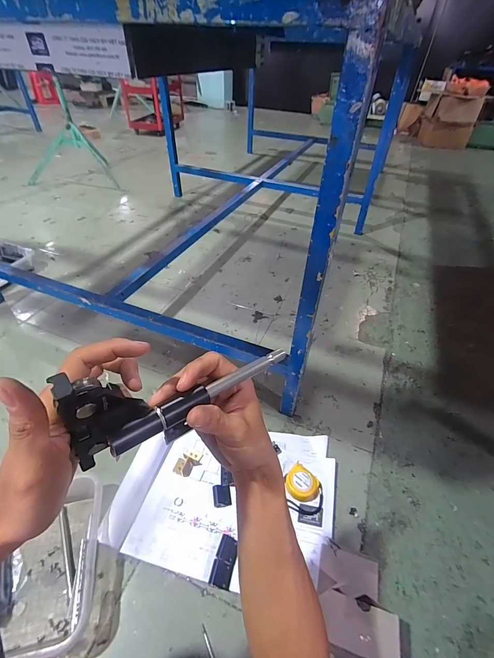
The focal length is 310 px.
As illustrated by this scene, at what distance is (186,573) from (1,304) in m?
1.09

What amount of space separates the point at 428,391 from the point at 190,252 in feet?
3.58

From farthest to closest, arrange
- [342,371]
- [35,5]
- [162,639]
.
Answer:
1. [342,371]
2. [162,639]
3. [35,5]

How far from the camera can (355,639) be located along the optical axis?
0.45 m

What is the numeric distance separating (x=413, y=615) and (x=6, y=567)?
0.73 meters

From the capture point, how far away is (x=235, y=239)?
59.82 inches

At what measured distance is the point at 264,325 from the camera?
1101mm

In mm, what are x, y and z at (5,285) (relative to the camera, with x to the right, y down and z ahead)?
(-892, -162, 1152)

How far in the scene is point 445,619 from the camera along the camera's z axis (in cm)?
53.7

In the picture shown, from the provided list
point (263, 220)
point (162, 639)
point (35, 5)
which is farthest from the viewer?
point (263, 220)

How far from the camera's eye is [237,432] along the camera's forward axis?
26.9 centimetres

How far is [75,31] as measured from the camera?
19.02 inches

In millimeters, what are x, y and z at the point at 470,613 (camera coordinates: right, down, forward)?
(389, 496, 543)

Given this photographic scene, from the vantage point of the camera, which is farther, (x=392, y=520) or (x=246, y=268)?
(x=246, y=268)

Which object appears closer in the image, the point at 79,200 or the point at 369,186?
the point at 369,186

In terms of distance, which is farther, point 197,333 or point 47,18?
point 197,333

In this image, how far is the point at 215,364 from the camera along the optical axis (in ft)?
0.91

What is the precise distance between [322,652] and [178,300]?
1.04 meters

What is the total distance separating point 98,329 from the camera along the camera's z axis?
1.06m

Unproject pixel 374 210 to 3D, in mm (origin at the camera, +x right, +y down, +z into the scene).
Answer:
(691, -643, 1697)

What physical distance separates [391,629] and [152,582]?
404 mm

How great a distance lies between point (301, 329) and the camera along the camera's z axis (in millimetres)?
648

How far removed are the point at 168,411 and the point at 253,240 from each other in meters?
1.36
